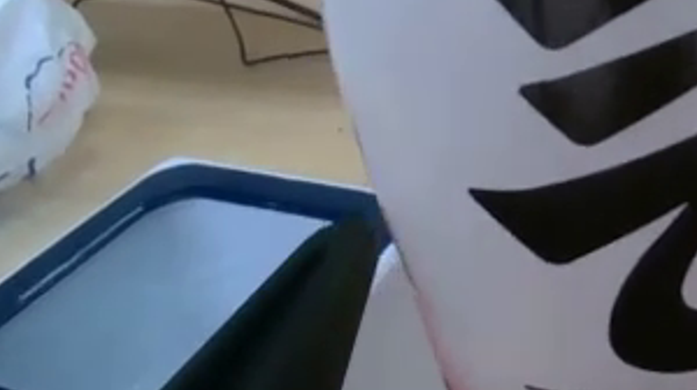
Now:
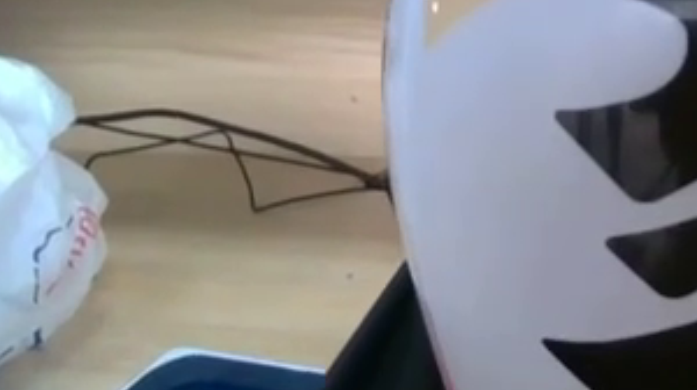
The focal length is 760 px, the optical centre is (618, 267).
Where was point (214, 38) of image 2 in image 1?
out of view
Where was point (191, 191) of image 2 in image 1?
[181, 42]
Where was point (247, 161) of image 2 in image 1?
[237, 15]
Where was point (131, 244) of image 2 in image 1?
[122, 89]
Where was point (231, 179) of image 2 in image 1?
[221, 33]
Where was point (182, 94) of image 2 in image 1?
out of view
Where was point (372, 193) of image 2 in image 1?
hidden
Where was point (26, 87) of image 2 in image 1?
out of view
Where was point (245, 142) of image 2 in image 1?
out of view
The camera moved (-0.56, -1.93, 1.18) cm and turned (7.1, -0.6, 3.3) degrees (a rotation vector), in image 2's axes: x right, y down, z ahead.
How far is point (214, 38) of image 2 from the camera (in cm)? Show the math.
In image 1: out of view, so can't triangulate
Depth ≈ 55.9 cm
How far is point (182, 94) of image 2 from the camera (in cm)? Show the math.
In image 1: out of view, so can't triangulate
Depth ≈ 59.0 cm
